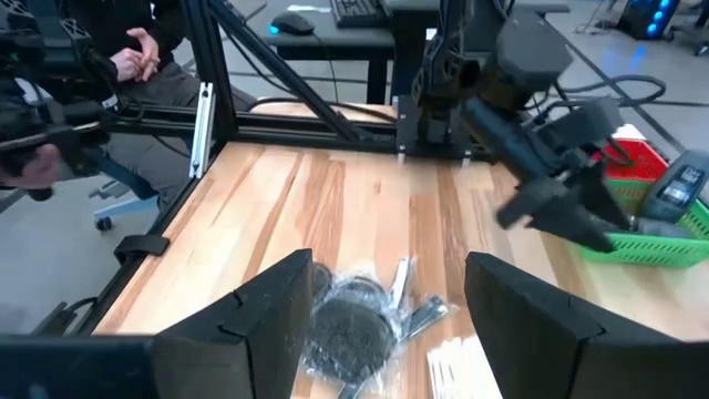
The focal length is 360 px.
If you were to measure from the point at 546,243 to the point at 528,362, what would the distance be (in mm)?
451

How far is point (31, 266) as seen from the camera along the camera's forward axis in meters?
1.448

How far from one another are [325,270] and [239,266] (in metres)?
0.106

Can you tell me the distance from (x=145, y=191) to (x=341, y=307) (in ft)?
3.265

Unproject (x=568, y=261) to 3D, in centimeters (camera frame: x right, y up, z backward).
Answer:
(26.6, -7.5, -44.7)

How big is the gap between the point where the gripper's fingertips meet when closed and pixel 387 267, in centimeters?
33.3

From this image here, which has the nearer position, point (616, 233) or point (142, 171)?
point (616, 233)

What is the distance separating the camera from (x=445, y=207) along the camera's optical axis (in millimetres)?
519

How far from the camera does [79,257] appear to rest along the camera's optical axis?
148.8 cm

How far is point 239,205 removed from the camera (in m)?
0.513

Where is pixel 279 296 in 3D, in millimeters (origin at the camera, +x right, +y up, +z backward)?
(-16, -20, -74)

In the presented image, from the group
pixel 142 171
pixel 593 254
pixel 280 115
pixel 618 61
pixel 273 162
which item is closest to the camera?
pixel 593 254

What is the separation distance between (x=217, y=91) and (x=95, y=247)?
53.55 inches

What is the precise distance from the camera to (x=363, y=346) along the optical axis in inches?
13.02

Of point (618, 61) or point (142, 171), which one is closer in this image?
point (142, 171)

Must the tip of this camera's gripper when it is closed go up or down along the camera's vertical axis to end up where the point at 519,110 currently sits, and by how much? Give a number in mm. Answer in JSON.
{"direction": "up", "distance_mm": 110}

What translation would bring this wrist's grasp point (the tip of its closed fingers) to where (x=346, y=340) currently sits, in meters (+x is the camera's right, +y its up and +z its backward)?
(-0.020, -0.112, -0.226)

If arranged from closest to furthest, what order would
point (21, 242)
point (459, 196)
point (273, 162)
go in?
1. point (459, 196)
2. point (273, 162)
3. point (21, 242)

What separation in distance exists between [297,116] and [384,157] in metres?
0.187

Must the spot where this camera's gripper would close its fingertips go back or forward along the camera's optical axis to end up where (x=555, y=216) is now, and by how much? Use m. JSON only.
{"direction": "forward", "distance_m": 0.228}

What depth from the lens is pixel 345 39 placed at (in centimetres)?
89.1

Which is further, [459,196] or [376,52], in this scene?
[376,52]

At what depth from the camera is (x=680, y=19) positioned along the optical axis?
398.9 centimetres

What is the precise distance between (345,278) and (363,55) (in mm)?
698

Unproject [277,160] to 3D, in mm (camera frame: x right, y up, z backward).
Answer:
(-131, 69, -602)

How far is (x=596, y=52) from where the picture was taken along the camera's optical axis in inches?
143.48

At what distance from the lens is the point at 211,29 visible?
515 mm
